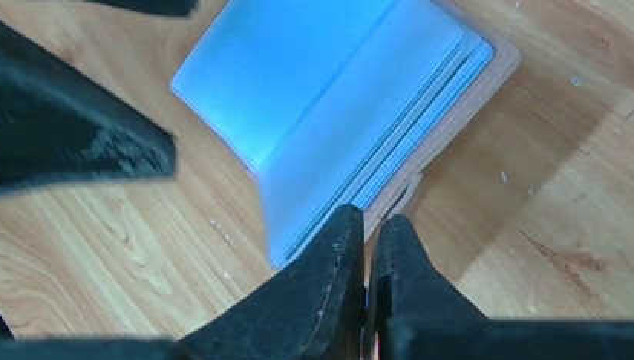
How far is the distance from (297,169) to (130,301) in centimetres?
11.8

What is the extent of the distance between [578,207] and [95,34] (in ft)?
0.804

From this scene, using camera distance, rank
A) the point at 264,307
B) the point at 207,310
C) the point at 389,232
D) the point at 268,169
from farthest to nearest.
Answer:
the point at 207,310 > the point at 268,169 > the point at 389,232 > the point at 264,307

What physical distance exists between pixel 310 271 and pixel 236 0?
0.614 ft

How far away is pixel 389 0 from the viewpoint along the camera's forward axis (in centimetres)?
23.5

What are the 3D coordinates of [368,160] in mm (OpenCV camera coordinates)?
(16, -6, 198)

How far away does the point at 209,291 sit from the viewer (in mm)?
282

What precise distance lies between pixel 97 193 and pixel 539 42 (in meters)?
0.213

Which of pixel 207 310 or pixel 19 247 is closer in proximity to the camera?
pixel 207 310

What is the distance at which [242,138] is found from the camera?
0.264 meters

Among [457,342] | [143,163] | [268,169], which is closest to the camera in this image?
[457,342]

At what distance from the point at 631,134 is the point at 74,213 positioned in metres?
0.252

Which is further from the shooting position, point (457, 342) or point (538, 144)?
point (538, 144)

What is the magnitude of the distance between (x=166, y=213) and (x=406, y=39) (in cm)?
14.1

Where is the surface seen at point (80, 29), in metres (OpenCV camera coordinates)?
(-0.116, -0.075, 0.340)

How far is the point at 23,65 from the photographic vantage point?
0.147 meters

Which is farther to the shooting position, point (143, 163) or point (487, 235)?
point (487, 235)

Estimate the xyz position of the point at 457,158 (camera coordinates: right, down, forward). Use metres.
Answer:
(0.050, -0.008, 0.230)

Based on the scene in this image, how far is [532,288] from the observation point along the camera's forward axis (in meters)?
0.212

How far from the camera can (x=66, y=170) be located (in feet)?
0.558

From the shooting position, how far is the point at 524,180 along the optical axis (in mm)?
217

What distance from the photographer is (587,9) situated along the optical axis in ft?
0.691

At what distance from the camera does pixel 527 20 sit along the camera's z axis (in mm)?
221
